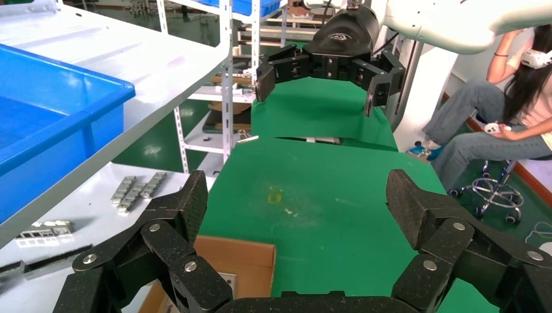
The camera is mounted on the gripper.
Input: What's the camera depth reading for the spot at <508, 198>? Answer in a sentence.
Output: It's about 2.00 m away.
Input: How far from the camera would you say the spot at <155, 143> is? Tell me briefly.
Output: Maybe 2.27 m.
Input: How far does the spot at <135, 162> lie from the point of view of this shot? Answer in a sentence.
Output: The depth is 2.04 m.
